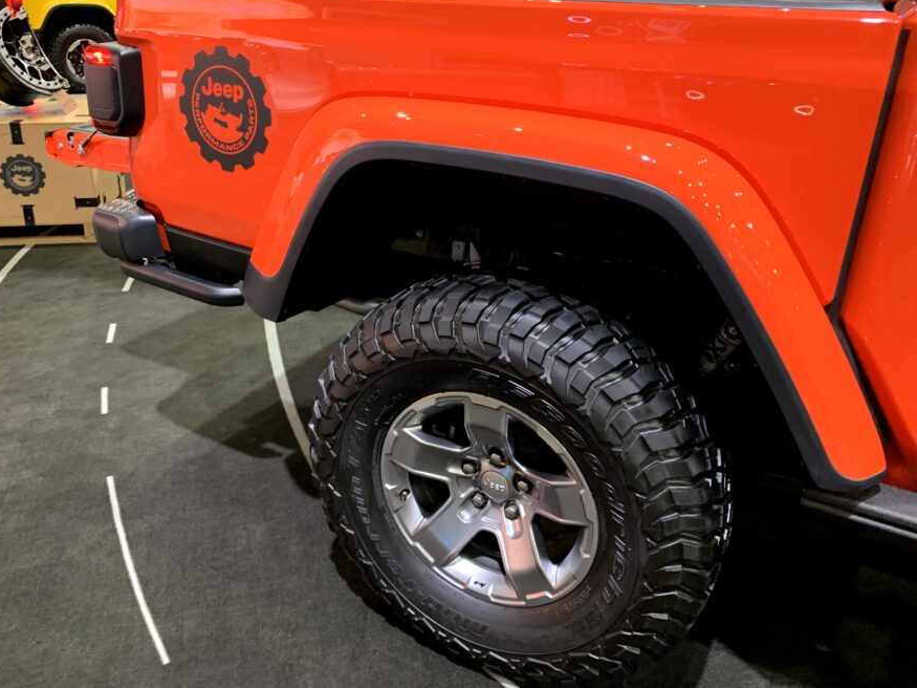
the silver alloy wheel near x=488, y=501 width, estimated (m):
0.5
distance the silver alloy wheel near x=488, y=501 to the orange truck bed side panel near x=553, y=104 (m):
0.8
